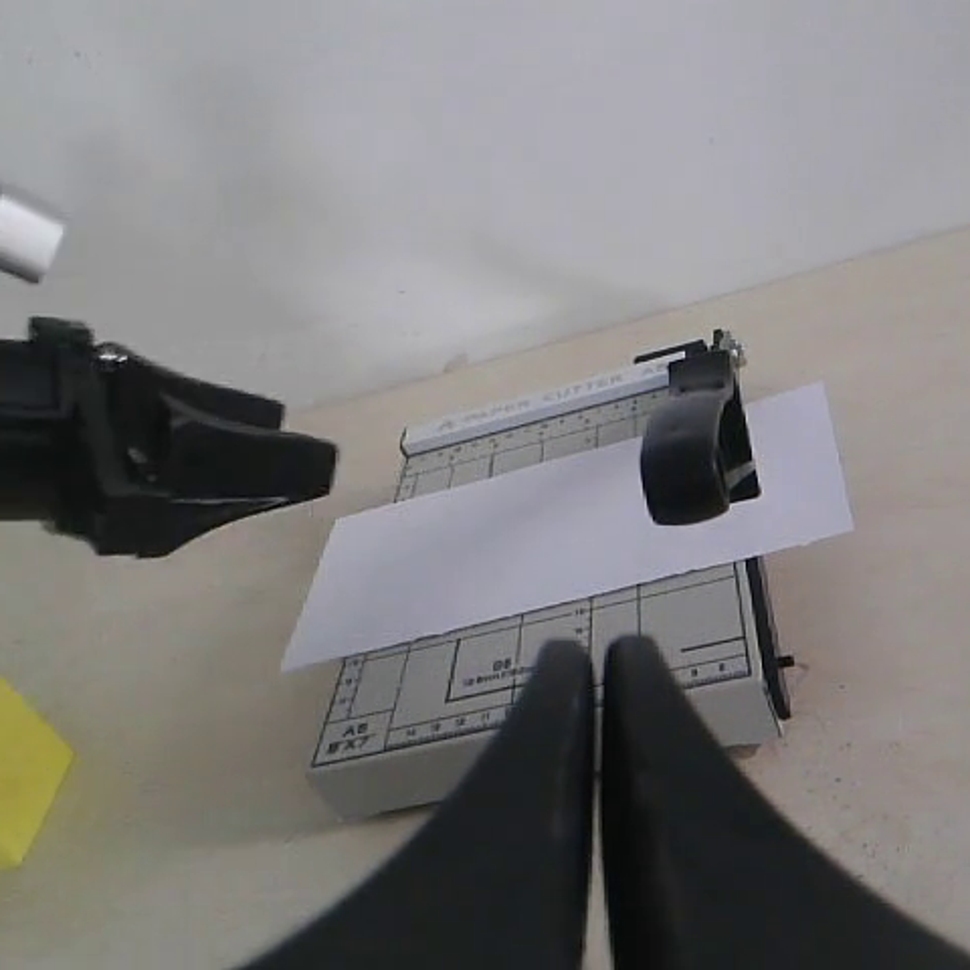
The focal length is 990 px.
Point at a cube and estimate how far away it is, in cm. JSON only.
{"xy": [13, 758], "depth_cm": 45.3}
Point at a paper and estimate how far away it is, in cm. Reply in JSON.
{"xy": [548, 534], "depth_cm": 44.6}
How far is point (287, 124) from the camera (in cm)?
59.8
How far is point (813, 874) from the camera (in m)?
0.071
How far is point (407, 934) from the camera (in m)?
0.062
